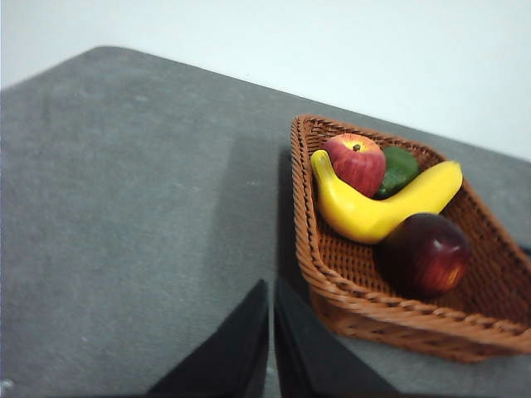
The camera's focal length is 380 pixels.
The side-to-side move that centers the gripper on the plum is 11 cm to the right.
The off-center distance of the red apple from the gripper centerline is 8 cm to the right.
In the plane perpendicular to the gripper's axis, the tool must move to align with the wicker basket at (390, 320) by 7 cm to the right and 7 cm down.
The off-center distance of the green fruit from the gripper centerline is 13 cm to the right.
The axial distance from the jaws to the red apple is 23 cm.
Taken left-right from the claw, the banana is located 9 cm to the right.
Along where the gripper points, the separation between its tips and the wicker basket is 7 cm.
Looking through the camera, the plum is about 28 cm away.
